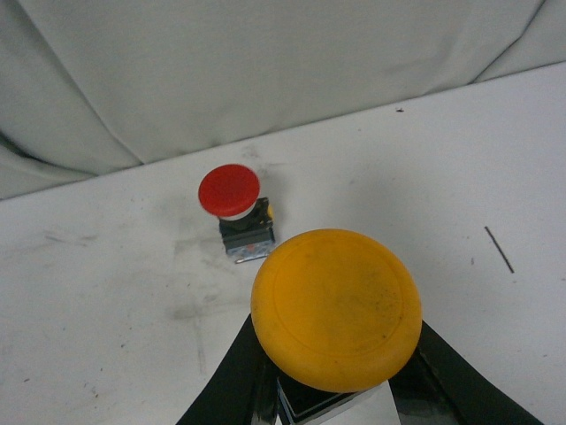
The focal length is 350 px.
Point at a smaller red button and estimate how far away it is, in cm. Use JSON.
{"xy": [228, 189], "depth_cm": 21.2}
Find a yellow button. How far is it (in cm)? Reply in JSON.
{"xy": [337, 316], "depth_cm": 7.0}
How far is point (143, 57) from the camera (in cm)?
22.5
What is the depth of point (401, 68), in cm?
29.1
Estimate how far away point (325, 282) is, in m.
0.074
